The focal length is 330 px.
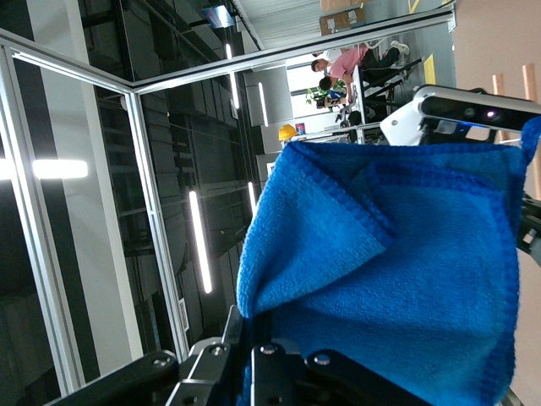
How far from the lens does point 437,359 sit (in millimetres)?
139

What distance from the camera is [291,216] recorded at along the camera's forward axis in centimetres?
13.6

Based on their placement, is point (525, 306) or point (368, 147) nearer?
point (368, 147)

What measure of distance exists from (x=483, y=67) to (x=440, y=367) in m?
0.937

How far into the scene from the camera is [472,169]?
14.7 centimetres

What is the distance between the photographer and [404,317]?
14.0 cm

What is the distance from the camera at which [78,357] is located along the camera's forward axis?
797 mm

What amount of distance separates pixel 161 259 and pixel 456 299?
1.264 m

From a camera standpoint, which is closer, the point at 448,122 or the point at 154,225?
the point at 448,122

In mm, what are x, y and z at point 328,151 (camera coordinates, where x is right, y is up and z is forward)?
(24, 23, 143)

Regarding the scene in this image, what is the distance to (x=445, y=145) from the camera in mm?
146

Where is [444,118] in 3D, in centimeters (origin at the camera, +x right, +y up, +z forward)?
(12.9, 6.4, 24.5)

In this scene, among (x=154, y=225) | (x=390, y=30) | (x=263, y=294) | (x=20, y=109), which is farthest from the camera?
(x=154, y=225)

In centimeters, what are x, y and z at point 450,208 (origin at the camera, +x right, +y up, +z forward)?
(7.8, -0.2, 14.4)

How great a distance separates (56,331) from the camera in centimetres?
76.1

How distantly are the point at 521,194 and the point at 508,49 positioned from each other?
2.560ft

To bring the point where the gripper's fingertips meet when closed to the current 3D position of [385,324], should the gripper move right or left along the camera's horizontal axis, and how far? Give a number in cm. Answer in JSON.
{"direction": "right", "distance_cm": 6.0}

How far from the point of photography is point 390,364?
0.461 ft

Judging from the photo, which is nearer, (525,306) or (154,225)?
(525,306)

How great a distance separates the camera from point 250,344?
13.5 centimetres

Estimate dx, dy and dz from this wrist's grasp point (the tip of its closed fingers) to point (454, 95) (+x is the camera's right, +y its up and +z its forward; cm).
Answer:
(14.3, 13.9, 7.3)

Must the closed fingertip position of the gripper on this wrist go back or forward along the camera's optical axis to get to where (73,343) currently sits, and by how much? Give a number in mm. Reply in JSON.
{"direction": "forward", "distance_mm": 625}

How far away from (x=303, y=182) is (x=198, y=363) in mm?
77

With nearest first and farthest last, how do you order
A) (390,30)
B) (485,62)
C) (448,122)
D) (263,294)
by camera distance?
(263,294), (448,122), (485,62), (390,30)

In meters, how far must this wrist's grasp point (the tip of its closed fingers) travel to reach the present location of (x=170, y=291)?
1.244

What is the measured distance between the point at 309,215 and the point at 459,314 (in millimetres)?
79

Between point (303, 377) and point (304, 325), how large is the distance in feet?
0.126
